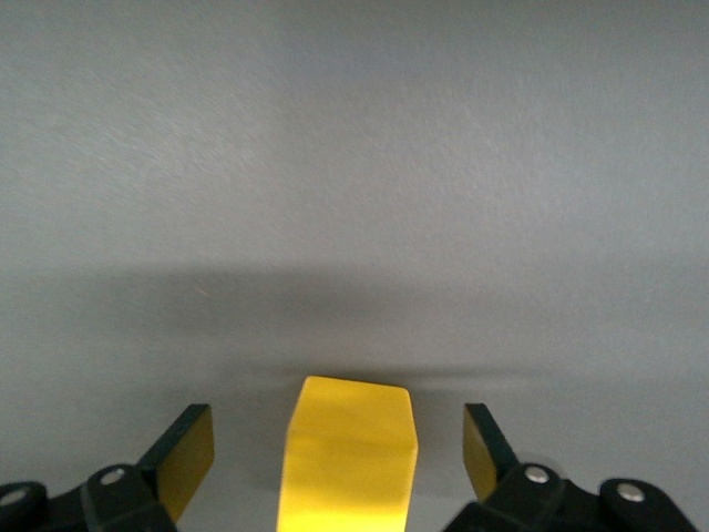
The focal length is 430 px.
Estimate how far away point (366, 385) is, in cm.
19.8
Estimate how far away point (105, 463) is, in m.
0.214
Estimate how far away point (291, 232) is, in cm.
19.7
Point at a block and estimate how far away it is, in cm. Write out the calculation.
Pixel: (350, 460)
Edge pixels: (285, 452), (416, 466)
Apparent size = sqrt((416 - 285)^2 + (466 - 452)^2) = 132 px
Real size ≈ 4.9 cm
Depth = focal length * real size / apparent size = 430 * 4.9 / 132 = 16.0 cm
